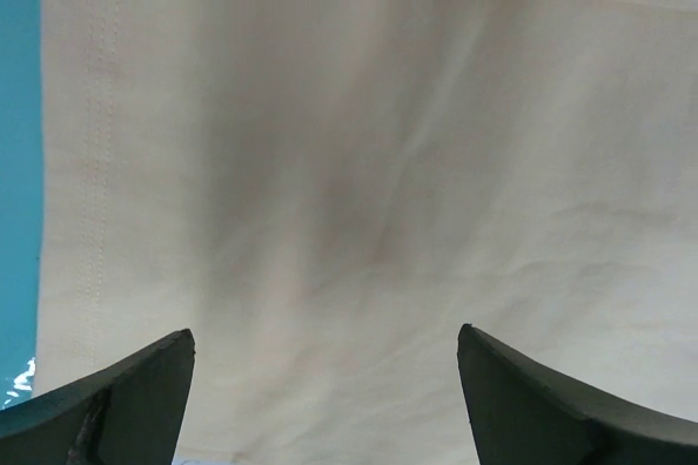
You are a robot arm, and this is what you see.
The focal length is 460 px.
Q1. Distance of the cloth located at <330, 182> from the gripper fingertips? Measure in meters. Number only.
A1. 0.052

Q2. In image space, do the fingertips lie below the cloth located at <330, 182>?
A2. yes

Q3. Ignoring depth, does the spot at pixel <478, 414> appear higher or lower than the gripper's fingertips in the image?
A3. lower

